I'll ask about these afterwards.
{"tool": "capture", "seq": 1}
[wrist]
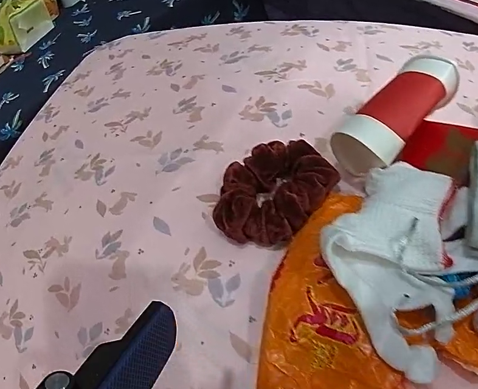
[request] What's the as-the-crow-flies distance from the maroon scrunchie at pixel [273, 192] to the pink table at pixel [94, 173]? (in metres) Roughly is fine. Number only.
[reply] 0.17
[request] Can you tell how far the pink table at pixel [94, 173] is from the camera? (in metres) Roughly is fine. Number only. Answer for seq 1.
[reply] 0.32
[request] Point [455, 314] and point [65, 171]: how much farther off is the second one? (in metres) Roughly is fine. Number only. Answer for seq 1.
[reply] 0.19
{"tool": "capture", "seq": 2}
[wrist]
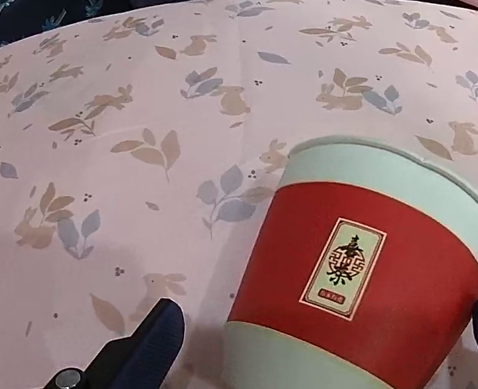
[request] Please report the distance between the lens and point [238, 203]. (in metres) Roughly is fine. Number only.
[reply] 0.15
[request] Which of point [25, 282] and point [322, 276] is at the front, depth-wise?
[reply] point [322, 276]
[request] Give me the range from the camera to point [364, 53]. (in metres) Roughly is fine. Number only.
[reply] 0.20
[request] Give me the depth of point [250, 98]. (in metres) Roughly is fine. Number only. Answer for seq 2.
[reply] 0.19
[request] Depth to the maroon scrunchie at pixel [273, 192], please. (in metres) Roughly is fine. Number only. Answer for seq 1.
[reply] 0.25
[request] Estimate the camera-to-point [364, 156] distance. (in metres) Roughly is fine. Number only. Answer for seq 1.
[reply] 0.23
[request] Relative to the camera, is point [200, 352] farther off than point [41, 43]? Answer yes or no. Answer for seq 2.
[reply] no
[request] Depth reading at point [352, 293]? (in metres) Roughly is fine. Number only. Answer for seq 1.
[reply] 0.16
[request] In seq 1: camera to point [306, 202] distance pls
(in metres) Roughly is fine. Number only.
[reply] 0.23
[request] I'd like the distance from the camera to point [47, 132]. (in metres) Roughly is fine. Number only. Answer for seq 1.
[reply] 0.39
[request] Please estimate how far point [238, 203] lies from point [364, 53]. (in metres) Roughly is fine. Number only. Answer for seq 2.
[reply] 0.13
